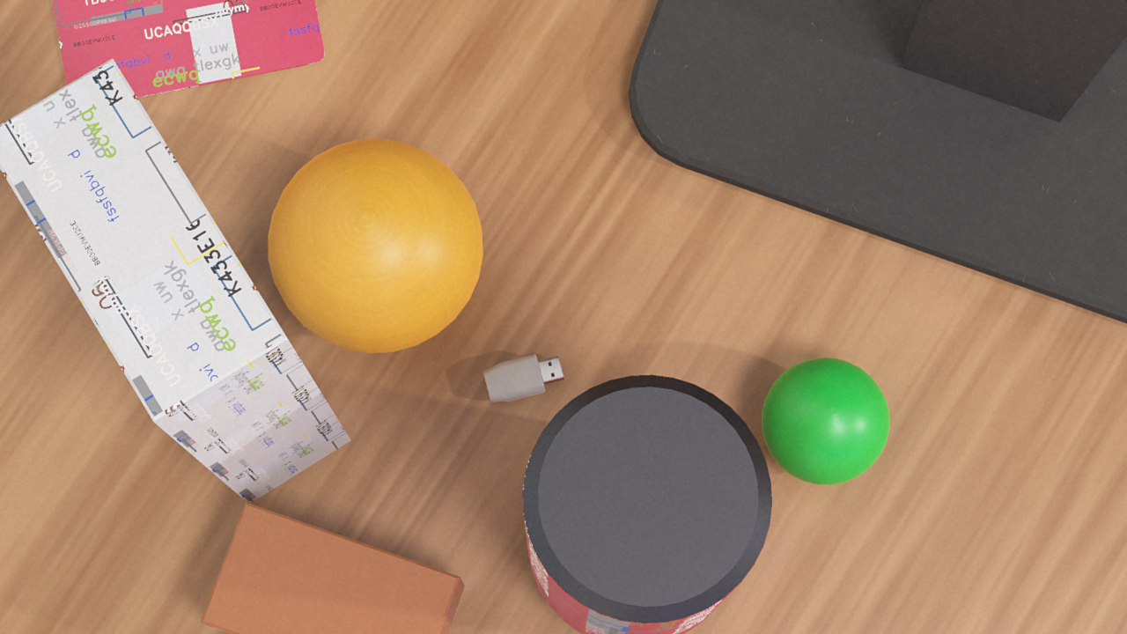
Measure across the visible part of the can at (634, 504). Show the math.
True size ≈ 6.5 cm
Endpoints: (523, 504), (771, 504)
Size in pixels = 771 − 523 = 248 px
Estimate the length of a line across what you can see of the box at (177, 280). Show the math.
True size ≈ 3.8 cm
Endpoints: (98, 330), (230, 248)
Size in pixels = √((230 − 98)² + (330 − 248)²) = 155 px
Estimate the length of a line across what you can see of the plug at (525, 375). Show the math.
True size ≈ 2.4 cm
Endpoints: (487, 386), (561, 367)
Size in pixels = √((561 − 487)² + (386 − 367)²) = 76 px
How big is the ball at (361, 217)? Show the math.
True size ≈ 6.5 cm
Endpoints: (326, 150), (425, 340)
Size in pixels = √((425 − 326)² + (340 − 150)²) = 214 px
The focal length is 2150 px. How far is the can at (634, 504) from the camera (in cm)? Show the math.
Distance = focal length × true size / size in pixels = 2150 × 6.5 / 248 = 56.4 cm
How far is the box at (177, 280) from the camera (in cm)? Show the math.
Distance = focal length × true size / size in pixels = 2150 × 3.8 / 155 = 52.7 cm
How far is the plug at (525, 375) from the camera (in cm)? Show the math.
Distance = focal length × true size / size in pixels = 2150 × 2.4 / 76 = 67.9 cm
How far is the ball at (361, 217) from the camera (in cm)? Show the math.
Distance = focal length × true size / size in pixels = 2150 × 6.5 / 214 = 65.3 cm
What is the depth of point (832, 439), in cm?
65.3
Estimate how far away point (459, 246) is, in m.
0.650
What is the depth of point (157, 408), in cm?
52.3
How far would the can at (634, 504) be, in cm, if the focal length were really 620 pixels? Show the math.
Distance = focal length × true size / size in pixels = 620 × 6.5 / 248 = 16.2 cm
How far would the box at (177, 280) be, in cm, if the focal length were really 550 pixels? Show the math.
Distance = focal length × true size / size in pixels = 550 × 3.8 / 155 = 13.5 cm
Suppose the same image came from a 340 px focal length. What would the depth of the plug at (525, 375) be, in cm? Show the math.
Distance = focal length × true size / size in pixels = 340 × 2.4 / 76 = 10.7 cm
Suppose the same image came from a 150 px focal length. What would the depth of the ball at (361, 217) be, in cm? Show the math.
Distance = focal length × true size / size in pixels = 150 × 6.5 / 214 = 4.6 cm
